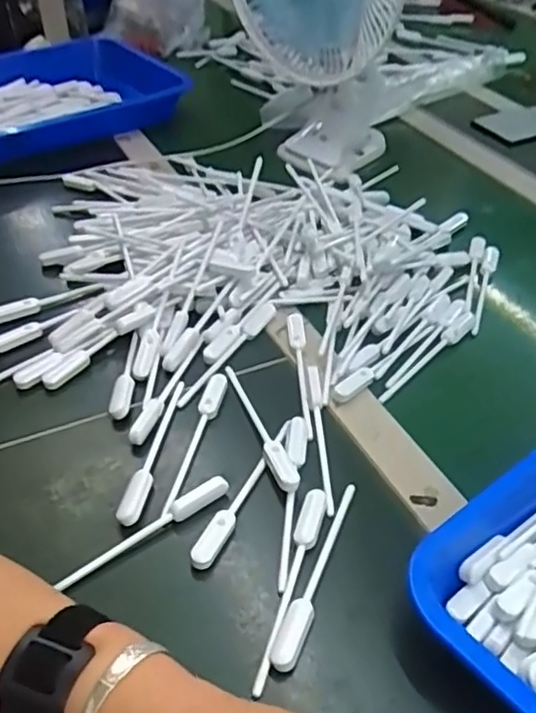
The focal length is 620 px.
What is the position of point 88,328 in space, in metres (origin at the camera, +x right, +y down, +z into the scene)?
(-0.153, -0.022, 0.538)

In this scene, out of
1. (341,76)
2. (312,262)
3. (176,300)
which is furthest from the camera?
(341,76)

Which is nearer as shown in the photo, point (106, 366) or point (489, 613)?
point (489, 613)

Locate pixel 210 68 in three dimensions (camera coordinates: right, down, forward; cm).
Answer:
(-9.7, -46.7, 112.7)

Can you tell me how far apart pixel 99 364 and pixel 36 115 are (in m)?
0.510

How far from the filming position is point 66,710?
24.5cm

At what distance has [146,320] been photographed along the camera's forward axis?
533mm

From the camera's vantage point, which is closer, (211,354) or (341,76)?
(211,354)

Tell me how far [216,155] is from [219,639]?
0.644 m

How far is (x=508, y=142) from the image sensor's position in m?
0.889

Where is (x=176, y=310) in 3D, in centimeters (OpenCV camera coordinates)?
(-8.1, -3.8, 56.1)

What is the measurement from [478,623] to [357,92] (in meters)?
0.660

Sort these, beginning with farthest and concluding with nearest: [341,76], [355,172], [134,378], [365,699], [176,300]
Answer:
1. [355,172]
2. [341,76]
3. [176,300]
4. [134,378]
5. [365,699]

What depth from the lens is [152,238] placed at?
637 mm

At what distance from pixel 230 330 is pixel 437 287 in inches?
8.37

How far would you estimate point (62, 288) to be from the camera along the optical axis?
2.024 feet

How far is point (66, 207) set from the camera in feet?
2.402

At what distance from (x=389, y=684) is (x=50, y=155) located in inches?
30.43

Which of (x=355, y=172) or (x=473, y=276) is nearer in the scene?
(x=473, y=276)

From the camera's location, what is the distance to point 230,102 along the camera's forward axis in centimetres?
104.3

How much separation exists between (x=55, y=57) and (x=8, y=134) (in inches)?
10.20

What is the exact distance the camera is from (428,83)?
1.009 m

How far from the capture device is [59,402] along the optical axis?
19.37 inches
